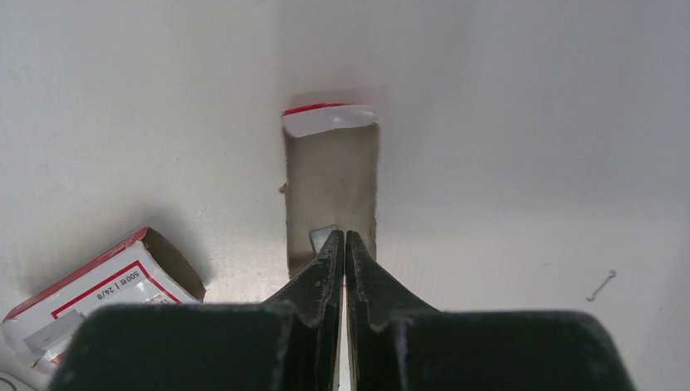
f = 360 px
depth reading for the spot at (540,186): 0.168 m
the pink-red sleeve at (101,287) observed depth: 0.140 m
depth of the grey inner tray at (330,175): 0.154 m
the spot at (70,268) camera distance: 0.154 m
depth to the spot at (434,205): 0.164 m
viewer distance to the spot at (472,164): 0.161 m
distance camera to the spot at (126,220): 0.151 m
